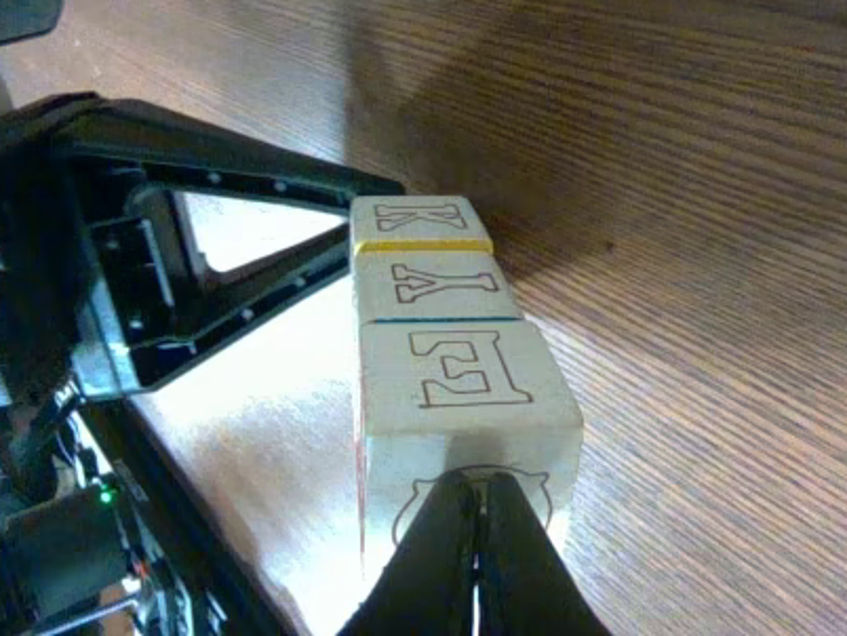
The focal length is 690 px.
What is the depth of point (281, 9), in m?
0.232
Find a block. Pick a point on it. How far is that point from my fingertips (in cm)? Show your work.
Where the fingertips would meet: pixel (470, 505), depth ≈ 9.5 cm
Block: pixel (416, 285), depth ≈ 12.6 cm
Ahead = object depth - fingertip depth = 12.6 - 9.5 = 3.1 cm
Right of the fingertips ≈ -1.0 cm
Down from the fingertips ≈ -2.9 cm
Total distance = √(ahead² + right² + down²) = √(3.1² + (-1.0)² + (-2.9)²) = 4.4 cm
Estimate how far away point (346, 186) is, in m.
0.172
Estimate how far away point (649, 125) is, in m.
0.138
